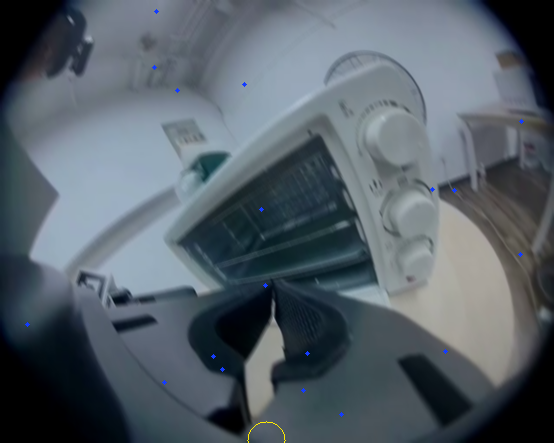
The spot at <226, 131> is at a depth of 158.8 cm.
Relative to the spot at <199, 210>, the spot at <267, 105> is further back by 109.5 cm.
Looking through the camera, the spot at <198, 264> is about 26.3 cm away.
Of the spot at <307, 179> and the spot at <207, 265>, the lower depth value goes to the spot at <207, 265>.
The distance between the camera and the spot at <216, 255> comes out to 30.7 cm.
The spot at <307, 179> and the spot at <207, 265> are 33.5 cm apart.
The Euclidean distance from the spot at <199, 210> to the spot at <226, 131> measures 197.7 cm.
